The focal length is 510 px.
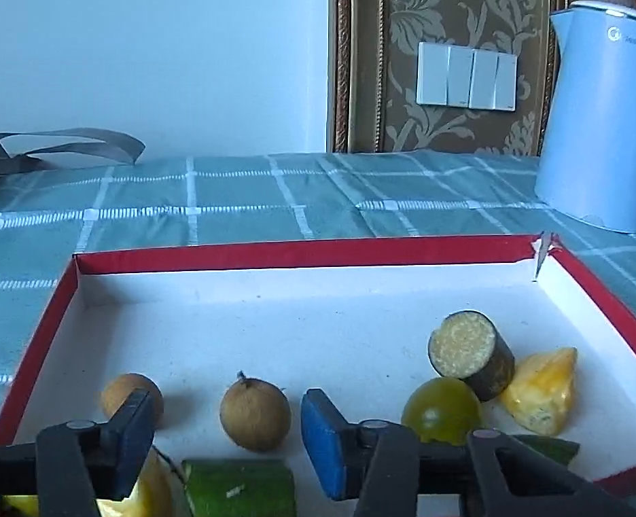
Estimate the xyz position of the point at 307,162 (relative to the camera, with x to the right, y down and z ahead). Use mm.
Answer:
(-11, -109, 574)

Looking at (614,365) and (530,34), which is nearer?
(614,365)

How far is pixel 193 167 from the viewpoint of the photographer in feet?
1.744

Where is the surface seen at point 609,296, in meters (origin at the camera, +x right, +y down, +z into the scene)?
(0.178, 0.021, 0.272)

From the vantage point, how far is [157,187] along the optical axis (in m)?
0.480

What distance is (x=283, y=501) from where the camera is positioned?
146 mm

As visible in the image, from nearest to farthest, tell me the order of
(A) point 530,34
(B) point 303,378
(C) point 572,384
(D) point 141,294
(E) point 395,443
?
(E) point 395,443
(C) point 572,384
(B) point 303,378
(D) point 141,294
(A) point 530,34

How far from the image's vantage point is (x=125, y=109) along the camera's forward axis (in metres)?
0.632

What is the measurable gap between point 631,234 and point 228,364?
17.83 inches

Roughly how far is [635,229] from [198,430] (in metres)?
0.492

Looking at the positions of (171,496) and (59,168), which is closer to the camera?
(171,496)

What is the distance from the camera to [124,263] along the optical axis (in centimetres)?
28.2

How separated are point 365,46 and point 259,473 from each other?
1.970 ft

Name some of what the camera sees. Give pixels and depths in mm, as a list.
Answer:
- dark cut cylinder [472,353]: 214 mm
- red-rimmed white tray [369,253]: 313 mm
- green round fruit [441,409]: 192 mm
- blue kettle [618,117]: 442 mm
- green cucumber chunk [238,495]: 145 mm

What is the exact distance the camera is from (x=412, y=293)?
0.314 m

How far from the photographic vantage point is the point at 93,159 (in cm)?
51.8

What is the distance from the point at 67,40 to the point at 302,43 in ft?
1.038

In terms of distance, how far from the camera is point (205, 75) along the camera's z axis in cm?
63.7
